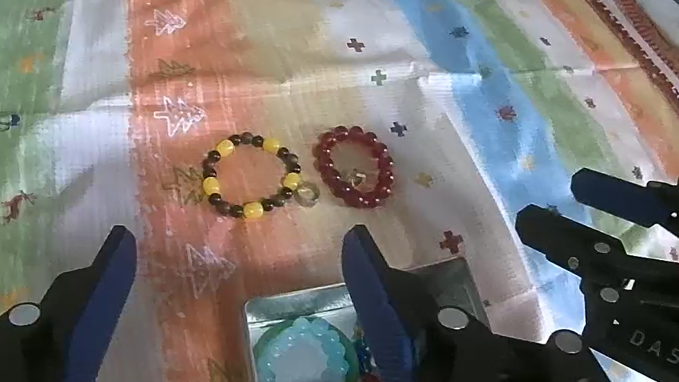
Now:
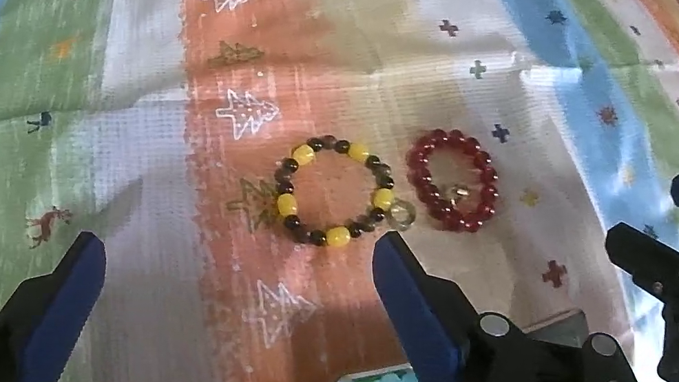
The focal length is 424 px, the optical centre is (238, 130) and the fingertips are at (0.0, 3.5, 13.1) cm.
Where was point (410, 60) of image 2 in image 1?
[318, 72]
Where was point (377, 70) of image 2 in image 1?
[288, 80]
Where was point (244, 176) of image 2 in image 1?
[177, 164]
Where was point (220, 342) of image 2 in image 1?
[156, 292]
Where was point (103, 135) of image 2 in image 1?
[62, 133]
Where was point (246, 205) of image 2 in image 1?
[178, 186]
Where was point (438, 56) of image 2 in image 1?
[343, 68]
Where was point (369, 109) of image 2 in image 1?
[281, 111]
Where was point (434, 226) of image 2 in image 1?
[335, 202]
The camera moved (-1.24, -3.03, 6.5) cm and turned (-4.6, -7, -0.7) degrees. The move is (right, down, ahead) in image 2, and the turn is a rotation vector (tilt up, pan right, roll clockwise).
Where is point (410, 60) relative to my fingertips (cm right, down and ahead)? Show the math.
Match in image 1: (318, 72)
Lens distortion: too large to triangulate
Estimated depth ≈ 31.1 cm
Right of the camera ≈ 13.6 cm
Down from the camera ≈ -5.5 cm
Offset = (right, down, depth) - fingertips = (13.6, -5.5, 31.1) - (0.0, 3.5, 13.1) = (13.6, -9.0, 18.0) cm
Between the fingers? no
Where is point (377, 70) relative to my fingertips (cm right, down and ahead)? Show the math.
Match in image 1: (288, 80)
Lens distortion: too large to triangulate
Estimated depth ≈ 30.8 cm
Right of the camera ≈ 10.5 cm
Down from the camera ≈ -4.6 cm
Offset = (right, down, depth) - fingertips = (10.5, -4.6, 30.8) - (0.0, 3.5, 13.1) = (10.5, -8.1, 17.7) cm
Between the fingers? no
